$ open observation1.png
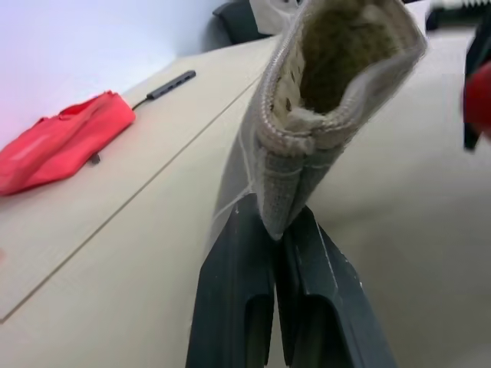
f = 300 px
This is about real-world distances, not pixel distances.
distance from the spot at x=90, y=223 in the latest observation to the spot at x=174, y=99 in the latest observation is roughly 301 mm
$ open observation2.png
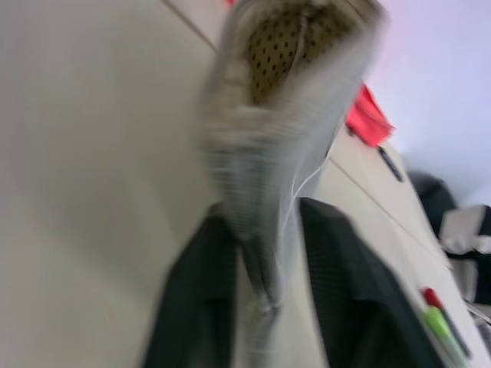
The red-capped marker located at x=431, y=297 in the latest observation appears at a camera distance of 352 mm.
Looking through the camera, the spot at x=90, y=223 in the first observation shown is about 272 mm away.
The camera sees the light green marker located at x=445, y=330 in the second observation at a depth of 323 mm.
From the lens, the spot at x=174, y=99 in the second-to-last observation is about 512 mm away.
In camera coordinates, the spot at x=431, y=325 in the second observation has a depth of 320 mm.
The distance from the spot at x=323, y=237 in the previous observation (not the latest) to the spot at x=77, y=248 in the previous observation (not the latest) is 240 mm.
